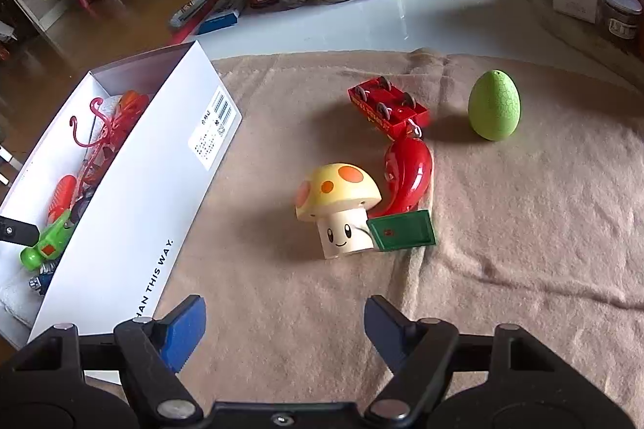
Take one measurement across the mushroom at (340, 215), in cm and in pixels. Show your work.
Physical span ≈ 6.6 cm
Edge pixels: (329, 164), (349, 253)
Span in the image = √((349 − 329)² + (253 − 164)²) = 91 px
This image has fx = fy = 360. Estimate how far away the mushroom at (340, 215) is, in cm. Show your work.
Depth = focal length × physical span ÷ span in the image = 360 × 6.6 ÷ 91 = 26.1 cm
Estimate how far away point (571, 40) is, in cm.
31.2
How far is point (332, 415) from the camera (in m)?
0.057
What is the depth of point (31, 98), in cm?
189.5
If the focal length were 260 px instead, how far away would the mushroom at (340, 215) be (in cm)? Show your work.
Depth = focal length × physical span ÷ span in the image = 260 × 6.6 ÷ 91 = 18.9 cm
